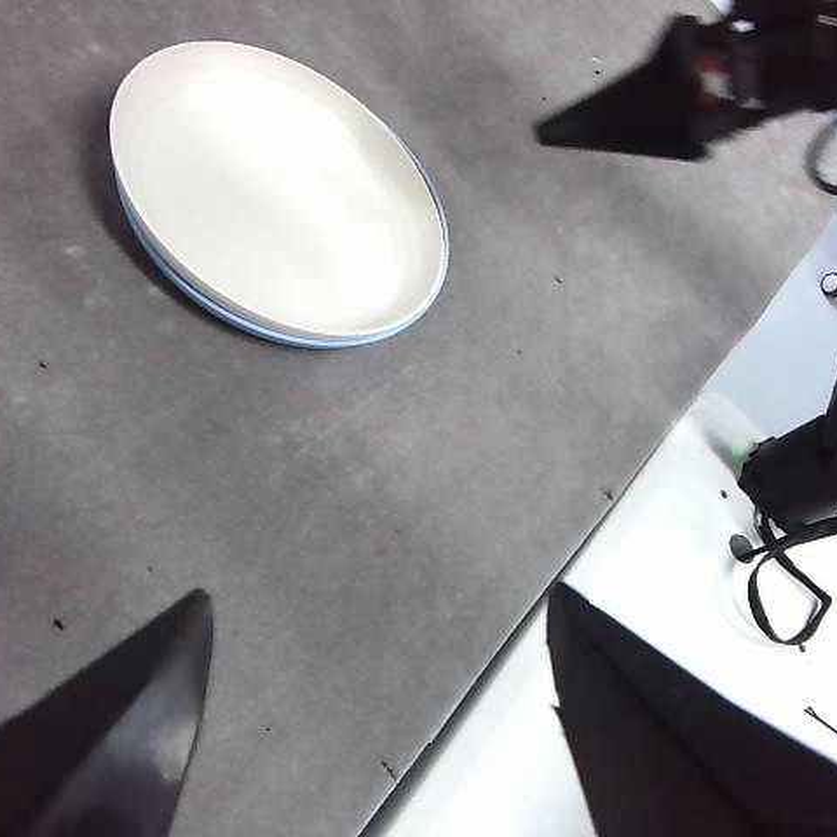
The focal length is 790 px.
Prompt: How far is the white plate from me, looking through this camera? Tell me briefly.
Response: 48.3 centimeters from the camera.

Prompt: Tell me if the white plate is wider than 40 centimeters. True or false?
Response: false

